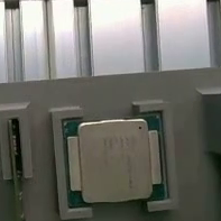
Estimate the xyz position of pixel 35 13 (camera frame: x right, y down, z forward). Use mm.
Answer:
(-43, -56, 251)

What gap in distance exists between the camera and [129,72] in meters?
0.26

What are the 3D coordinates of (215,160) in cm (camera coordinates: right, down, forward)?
(5.8, 2.8, 26.9)

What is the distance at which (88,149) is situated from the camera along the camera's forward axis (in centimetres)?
23.7

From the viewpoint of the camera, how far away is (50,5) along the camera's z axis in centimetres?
25.4

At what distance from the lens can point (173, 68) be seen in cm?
26.9

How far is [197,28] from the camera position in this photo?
0.899ft

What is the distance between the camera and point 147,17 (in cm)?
27.1

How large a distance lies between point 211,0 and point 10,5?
12.2 centimetres

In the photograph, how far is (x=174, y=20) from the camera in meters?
0.27

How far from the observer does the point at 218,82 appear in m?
0.27

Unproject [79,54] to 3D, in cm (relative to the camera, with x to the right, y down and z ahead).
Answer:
(-1.9, -3.3, 25.8)

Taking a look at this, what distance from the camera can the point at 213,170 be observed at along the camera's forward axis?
0.27 meters

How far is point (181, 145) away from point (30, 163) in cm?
9.0

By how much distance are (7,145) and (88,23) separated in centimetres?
9.0
